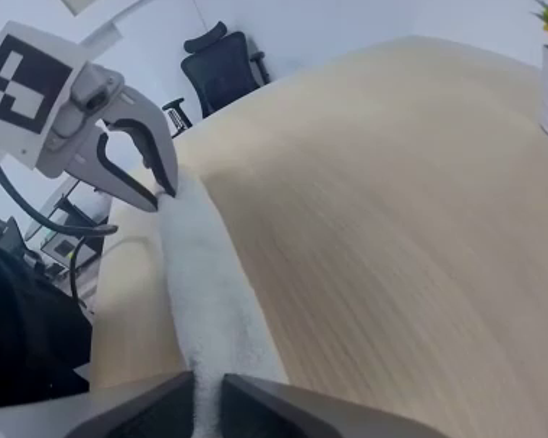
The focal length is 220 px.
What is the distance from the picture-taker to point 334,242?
179mm

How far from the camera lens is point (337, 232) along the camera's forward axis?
18.5cm

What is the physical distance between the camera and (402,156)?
227 mm

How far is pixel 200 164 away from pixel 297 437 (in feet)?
1.201

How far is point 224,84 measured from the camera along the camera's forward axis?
1.480 m

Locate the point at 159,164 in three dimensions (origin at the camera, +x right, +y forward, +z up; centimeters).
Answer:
(-10.6, 19.4, 5.7)

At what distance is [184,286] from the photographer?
126 millimetres

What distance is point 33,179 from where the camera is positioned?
1.347m

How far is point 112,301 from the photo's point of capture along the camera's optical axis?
200 mm

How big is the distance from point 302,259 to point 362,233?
0.169ft

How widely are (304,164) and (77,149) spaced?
228 mm

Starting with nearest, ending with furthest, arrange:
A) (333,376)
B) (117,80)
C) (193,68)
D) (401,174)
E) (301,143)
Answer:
(333,376), (117,80), (401,174), (301,143), (193,68)

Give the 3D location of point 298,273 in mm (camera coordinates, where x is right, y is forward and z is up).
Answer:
(20, 167, -41)

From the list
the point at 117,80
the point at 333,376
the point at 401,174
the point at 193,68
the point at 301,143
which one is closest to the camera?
the point at 333,376

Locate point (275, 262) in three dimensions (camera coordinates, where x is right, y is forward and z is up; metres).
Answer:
(0.002, 0.180, -0.035)

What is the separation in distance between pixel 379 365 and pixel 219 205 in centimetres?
21.7

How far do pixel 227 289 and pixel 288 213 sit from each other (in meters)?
0.105

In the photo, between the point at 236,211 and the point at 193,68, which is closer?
the point at 236,211

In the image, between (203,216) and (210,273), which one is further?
(203,216)

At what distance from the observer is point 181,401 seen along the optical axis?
0.223ft

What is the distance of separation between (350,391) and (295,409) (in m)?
0.068

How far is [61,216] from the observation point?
4.231 ft

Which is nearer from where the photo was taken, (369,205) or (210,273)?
(210,273)
